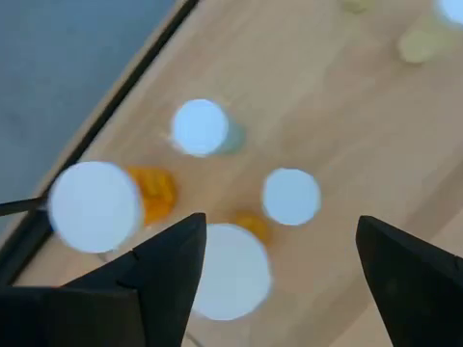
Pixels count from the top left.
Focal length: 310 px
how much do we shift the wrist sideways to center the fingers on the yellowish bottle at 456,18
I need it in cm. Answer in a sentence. Lining my fingers up with the yellowish bottle at 456,18 takes a sideways move of 7.6cm right.
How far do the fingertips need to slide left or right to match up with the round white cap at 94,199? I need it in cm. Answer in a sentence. The side offset from the fingertips to the round white cap at 94,199 works out to 8.7cm left.
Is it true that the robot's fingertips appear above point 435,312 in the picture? Yes.
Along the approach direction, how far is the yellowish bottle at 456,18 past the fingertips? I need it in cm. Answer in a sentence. The forward distance from the fingertips along the gripper's pointing direction to the yellowish bottle at 456,18 is 5.1cm.
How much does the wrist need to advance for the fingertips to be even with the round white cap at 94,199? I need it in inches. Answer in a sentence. Along the tool axis, the round white cap at 94,199 sits beyond the tool tip by 1.6in.
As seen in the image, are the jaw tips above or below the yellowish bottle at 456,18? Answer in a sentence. The jaw tips appear below the yellowish bottle at 456,18 in the image.
